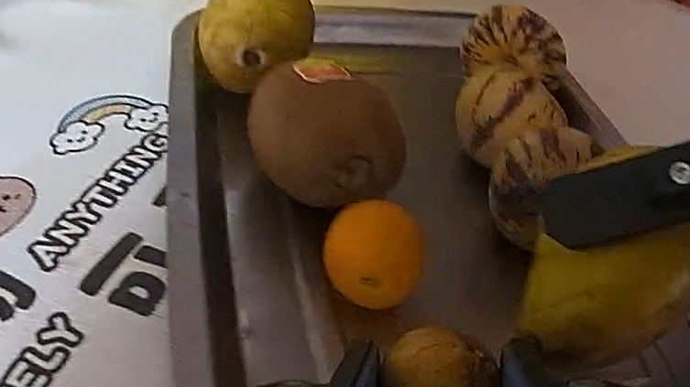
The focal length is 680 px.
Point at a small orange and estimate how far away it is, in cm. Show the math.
Position in the image: (374, 251)
Edges: (373, 199), (373, 310)
Span in pixels = 310 - 199 = 111 px
Physical span ~ 3.5 cm
Depth = focal length * physical span / span in pixels = 680 * 3.5 / 111 = 21.4 cm
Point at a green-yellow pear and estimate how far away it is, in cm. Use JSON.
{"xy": [255, 26], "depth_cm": 27.2}
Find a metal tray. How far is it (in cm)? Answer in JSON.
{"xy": [213, 200], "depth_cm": 23.9}
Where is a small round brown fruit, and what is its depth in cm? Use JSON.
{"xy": [440, 379], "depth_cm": 13.9}
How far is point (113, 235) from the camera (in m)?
0.219
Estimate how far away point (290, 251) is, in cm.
23.4
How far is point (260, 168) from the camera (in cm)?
26.3
